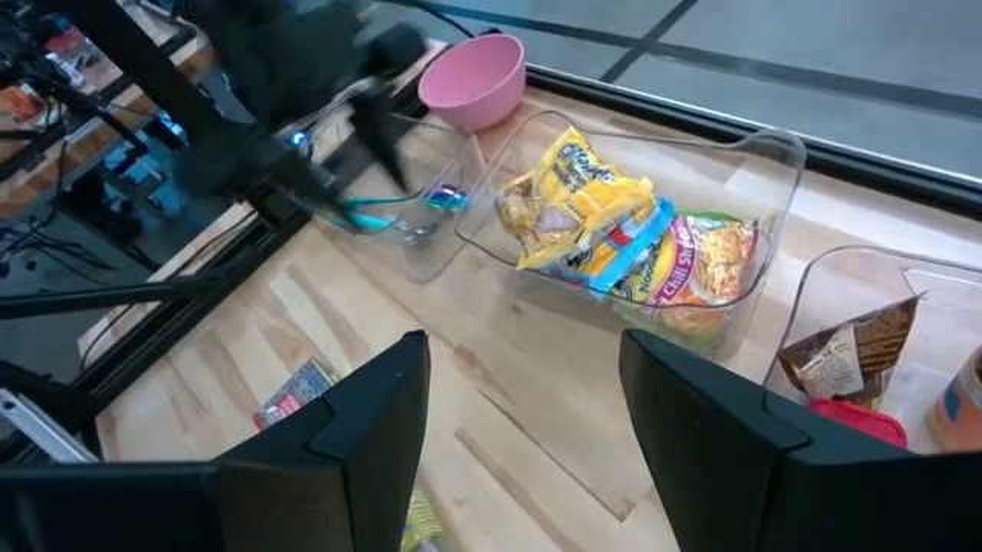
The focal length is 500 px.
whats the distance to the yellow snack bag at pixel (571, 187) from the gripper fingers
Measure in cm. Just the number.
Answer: 33.6
